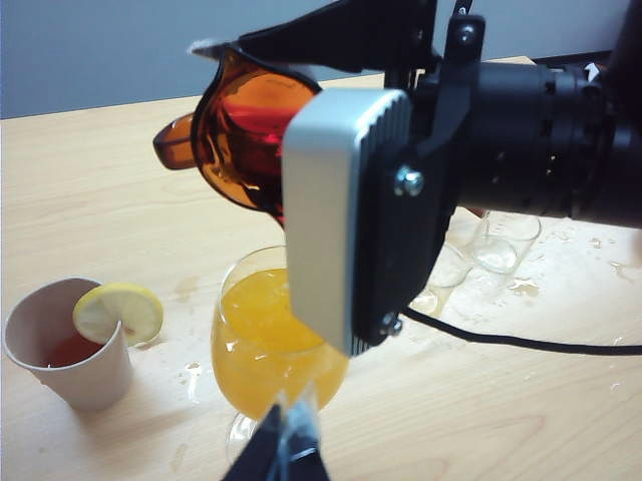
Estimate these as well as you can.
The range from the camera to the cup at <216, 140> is 18 centimeters.
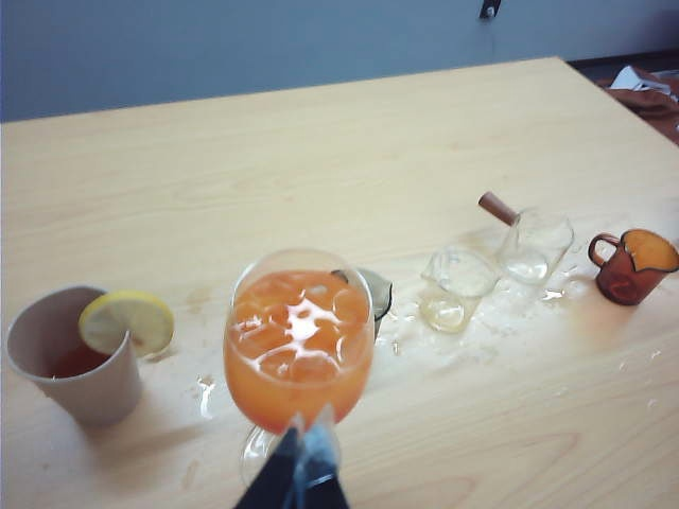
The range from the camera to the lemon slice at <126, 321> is 32 centimeters.
